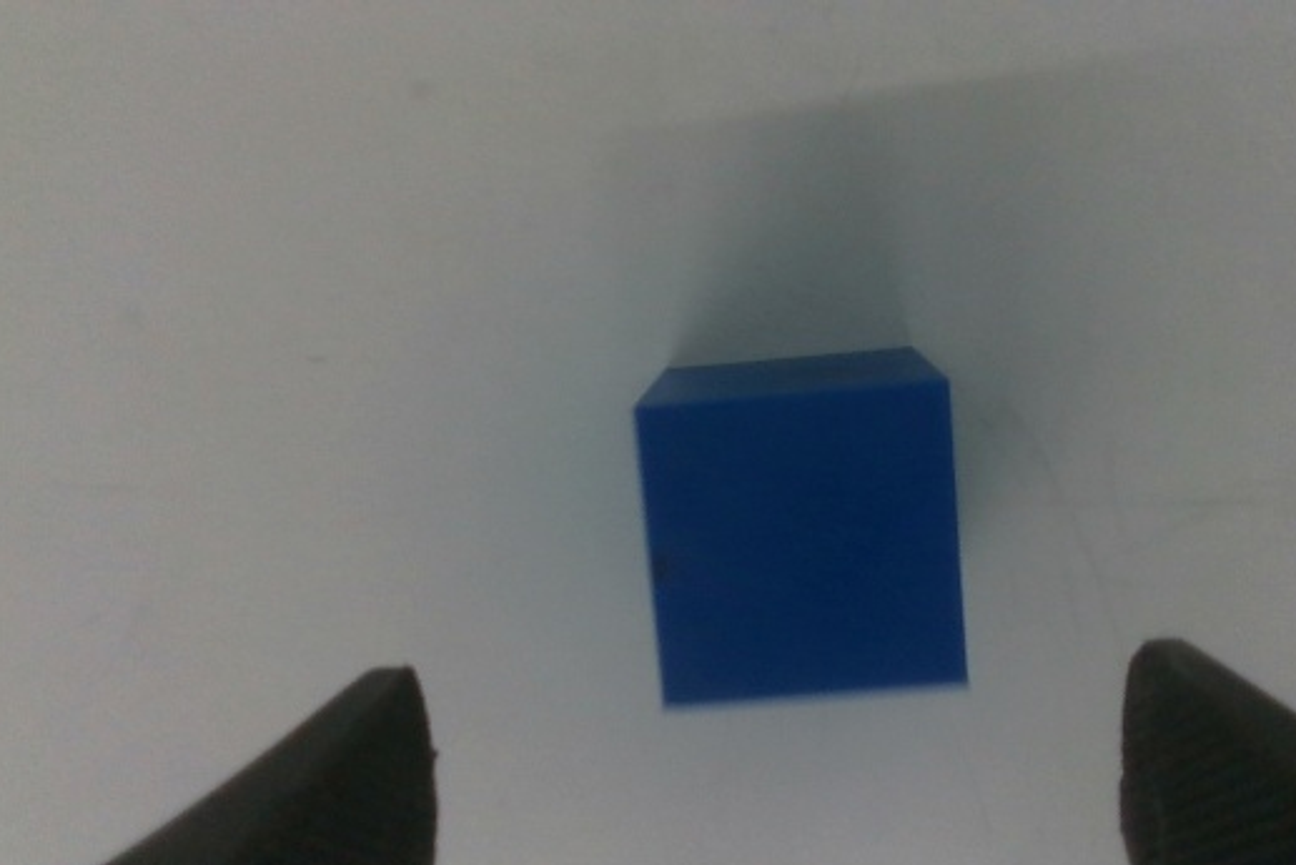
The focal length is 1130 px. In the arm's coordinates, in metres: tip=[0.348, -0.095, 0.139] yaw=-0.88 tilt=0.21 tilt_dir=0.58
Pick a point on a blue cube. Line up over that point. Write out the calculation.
Blue cube: at (798, 492)
Going straight down, the gripper lands at: (770, 601)
Error right in the image ≈ 0.006 m
Error up in the image ≈ 0.016 m
Image right, in the arm's axes = (cos(yaw), sin(yaw)) = (cos(-0.88), sin(-0.88)) = (0.637, -0.771)
Image up, in the arm's axes = (-sin(yaw), cos(yaw)) = (0.771, 0.637)
Move = error right * image right + error up * image up = 0.006 * (0.637, -0.771) + 0.016 * (0.771, 0.637) = (0.016, 0.006) m
Target = tip + move = (0.348, -0.095) + (0.016, 0.006) = (0.364, -0.089) m
Length of the move = sqrt(0.016^2 + 0.006^2) = 0.017 m
Lined up before moving (within 0.02 m)? 0.017 < 0.02, so yes
